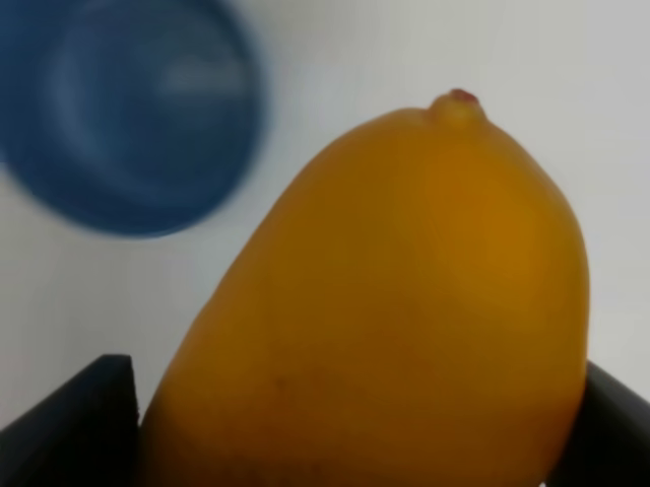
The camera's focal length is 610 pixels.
Roughly how far is the spot at pixel x=67, y=281 from the spot at pixel x=275, y=57 in the actual scene? -> About 5.9 inches
What is the distance between the camera and the spot at pixel x=181, y=63? -> About 10.8 inches
I'd like to know the distance between the spot at pixel x=141, y=135 and the spot at pixel x=178, y=277. -> About 2.8 inches
distance camera the spot at pixel x=67, y=281 -> About 12.0 inches
